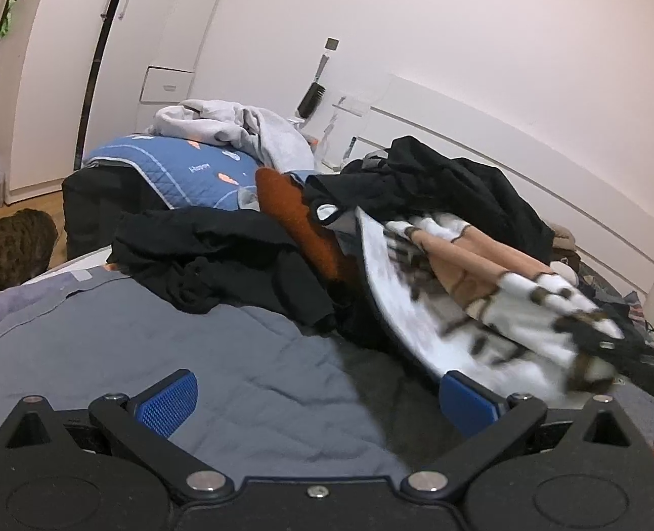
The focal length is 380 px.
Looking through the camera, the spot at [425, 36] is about 1.57 metres away.
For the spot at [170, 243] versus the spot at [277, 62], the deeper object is the spot at [277, 62].
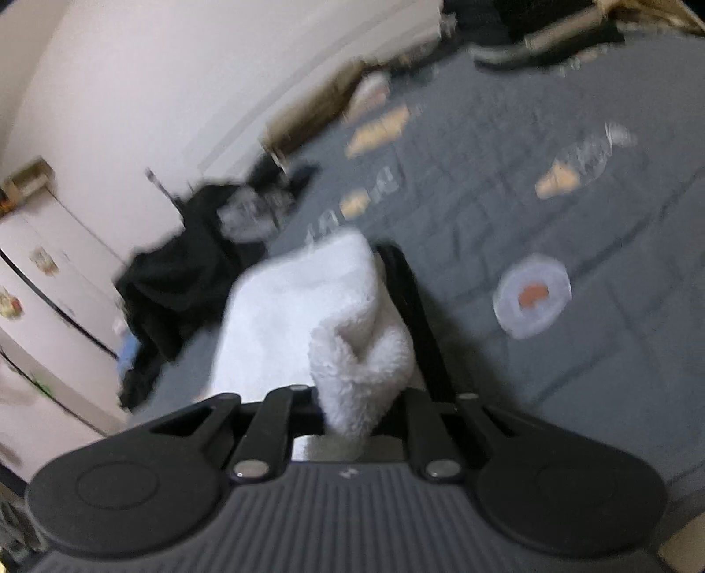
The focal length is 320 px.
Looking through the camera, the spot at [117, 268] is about 2.14 metres away.
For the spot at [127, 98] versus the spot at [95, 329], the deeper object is the spot at [95, 329].
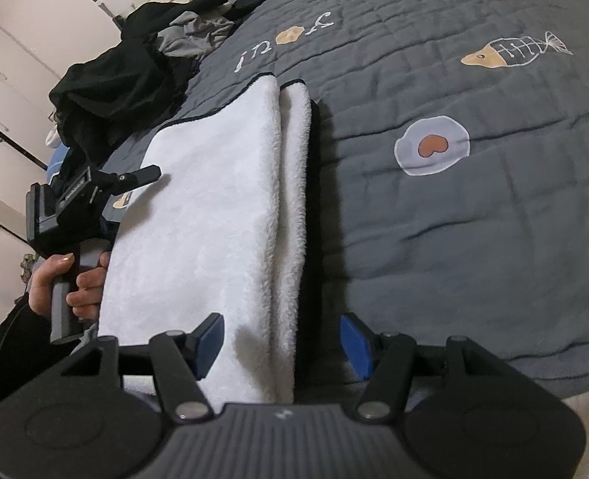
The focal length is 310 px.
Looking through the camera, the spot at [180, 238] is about 0.24 metres away.
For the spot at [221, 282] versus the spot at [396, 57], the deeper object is the spot at [396, 57].
